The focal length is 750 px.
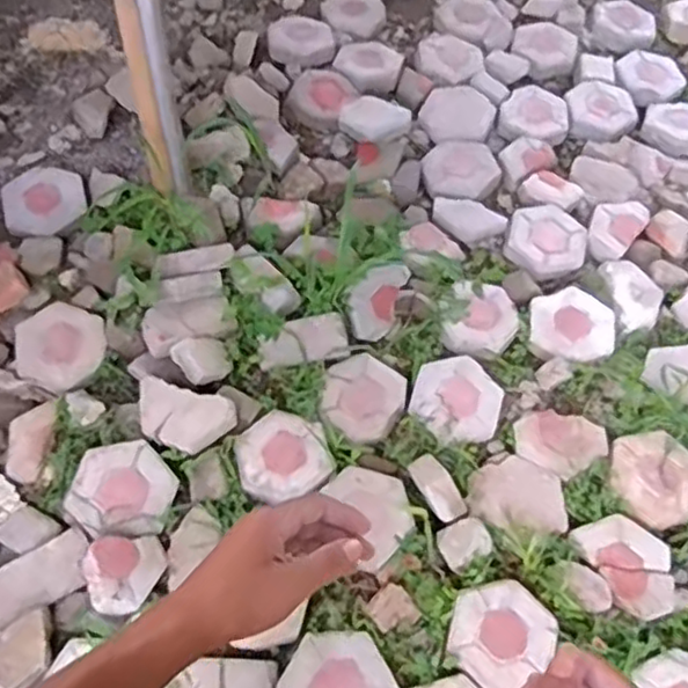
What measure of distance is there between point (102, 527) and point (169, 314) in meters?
0.51

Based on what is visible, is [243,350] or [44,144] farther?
[44,144]

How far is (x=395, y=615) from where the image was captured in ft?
4.81

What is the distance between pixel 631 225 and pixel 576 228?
0.14m

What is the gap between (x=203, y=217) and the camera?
1.83 m

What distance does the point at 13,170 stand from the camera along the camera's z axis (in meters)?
1.97

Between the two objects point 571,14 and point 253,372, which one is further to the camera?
point 571,14

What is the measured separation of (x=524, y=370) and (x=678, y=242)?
0.58 meters

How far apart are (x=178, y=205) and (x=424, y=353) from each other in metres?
0.69

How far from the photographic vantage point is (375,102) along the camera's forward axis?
7.199ft

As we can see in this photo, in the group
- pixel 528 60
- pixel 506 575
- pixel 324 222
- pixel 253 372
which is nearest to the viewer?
pixel 506 575

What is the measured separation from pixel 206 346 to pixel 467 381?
608 mm

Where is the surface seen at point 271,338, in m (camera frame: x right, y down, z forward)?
(-0.171, -0.012, 1.756)

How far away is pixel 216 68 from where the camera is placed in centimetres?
227.7

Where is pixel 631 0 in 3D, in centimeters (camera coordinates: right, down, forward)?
(94.4, -112.7, 247.8)

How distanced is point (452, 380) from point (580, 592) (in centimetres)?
51.4

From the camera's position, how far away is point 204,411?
63.70 inches

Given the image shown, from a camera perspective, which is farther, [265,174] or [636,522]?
[265,174]

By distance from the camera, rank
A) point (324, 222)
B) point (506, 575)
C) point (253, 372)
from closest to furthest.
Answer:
point (506, 575), point (253, 372), point (324, 222)

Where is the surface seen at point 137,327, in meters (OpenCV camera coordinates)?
(-0.480, -0.039, 1.724)

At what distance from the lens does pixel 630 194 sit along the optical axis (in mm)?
2040

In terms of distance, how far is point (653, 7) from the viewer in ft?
8.12

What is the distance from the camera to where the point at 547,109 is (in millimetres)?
2216
